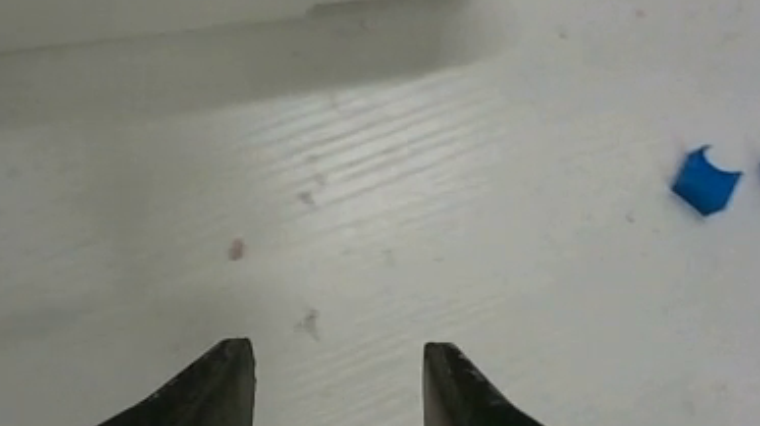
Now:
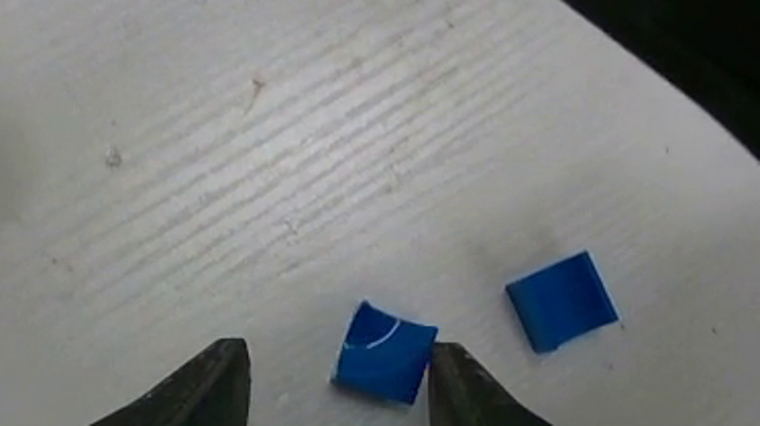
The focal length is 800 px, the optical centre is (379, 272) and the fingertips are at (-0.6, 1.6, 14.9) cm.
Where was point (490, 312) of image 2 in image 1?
[750, 174]
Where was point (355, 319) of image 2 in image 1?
[689, 158]
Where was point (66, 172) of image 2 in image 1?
[535, 34]
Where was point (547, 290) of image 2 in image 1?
out of view
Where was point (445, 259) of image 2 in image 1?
[729, 138]
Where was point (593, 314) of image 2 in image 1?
out of view
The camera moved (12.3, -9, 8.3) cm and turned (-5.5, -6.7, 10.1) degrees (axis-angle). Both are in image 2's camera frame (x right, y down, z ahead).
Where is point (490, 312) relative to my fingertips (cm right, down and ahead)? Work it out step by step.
In image 1: (750, 174)
Lens distortion: small
Without the rotation = (750, 174) rotated by (5.5, 6.7, -10.1) degrees = (847, 8)
Shift in x = 847 − 490 = 357 px
Pixels from centre = 847 − 379 = 468 px
Depth = (focal length × move right − pixels from centre × move ahead) / shift = (800 × 12.3 − 468 × 8.3) / 357 = (9840 − 3884.4) / 357 = 5955.6 / 357 = 16.7 cm
Right of the camera = (x − centre x) × depth / focal length = (490 − 379) × 16.7 / 800 = 2.3 cm
Down from the camera = (y − centre y) × depth / focal length = (312 − 272) × 16.7 / 800 = 0.8 cm
Offset = (right, down, depth) − fingertips = (2.3, 0.8, 16.7) − (-0.6, 1.6, 14.9) = (2.9, -0.8, 1.8) cm
Is that point where the fingertips would close? no
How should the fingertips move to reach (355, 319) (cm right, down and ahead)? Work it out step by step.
In image 1: (689, 158)
Lens distortion: small
Without the rotation = (689, 158) rotated by (5.5, 6.7, -10.1) degrees = (776, 4)
Shift in x = 776 − 355 = 421 px
Pixels from centre = 776 − 379 = 397 px
Depth = (focal length × move right − pixels from centre × move ahead) / shift = (800 × 12.3 − 397 × 8.3) / 421 = (9840 − 3295.1) / 421 = 6544.9 / 421 = 15.5 cm
Right of the camera = (x − centre x) × depth / focal length = (355 − 379) × 15.5 / 800 = -0.5 cm
Down from the camera = (y − centre y) × depth / focal length = (319 − 272) × 15.5 / 800 = 0.9 cm
Offset = (right, down, depth) − fingertips = (-0.5, 0.9, 15.5) − (-0.6, 1.6, 14.9) = (0.1, -0.7, 0.6) cm
Is that point where the fingertips would close? maybe
